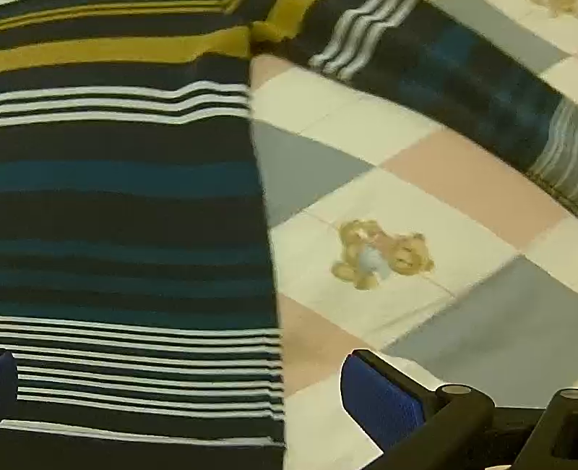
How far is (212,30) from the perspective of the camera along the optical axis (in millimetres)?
459

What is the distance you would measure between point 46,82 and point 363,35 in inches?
11.12

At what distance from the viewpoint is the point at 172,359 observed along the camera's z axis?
14.02 inches

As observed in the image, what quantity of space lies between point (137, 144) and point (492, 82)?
1.028 ft

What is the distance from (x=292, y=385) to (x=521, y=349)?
0.181 meters

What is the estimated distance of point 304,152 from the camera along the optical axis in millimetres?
422

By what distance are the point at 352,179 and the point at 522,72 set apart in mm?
214

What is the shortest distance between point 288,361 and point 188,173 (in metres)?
0.158

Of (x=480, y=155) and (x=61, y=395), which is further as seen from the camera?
(x=480, y=155)

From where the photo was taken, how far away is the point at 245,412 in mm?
350

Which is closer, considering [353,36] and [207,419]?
[207,419]

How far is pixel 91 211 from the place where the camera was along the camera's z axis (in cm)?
38.2

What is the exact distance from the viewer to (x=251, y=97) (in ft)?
1.452

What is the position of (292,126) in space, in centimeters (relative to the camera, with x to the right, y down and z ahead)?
(0.5, -8.7, 43.2)

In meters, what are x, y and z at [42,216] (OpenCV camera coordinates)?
(-0.185, -0.014, 0.377)

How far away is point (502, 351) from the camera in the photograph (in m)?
0.384

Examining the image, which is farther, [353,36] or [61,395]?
[353,36]

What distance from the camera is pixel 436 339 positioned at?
382 millimetres

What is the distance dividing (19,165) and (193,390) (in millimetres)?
224

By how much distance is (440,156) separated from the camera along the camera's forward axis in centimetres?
42.6

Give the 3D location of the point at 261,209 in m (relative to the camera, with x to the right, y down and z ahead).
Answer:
(-0.020, -0.019, 0.399)
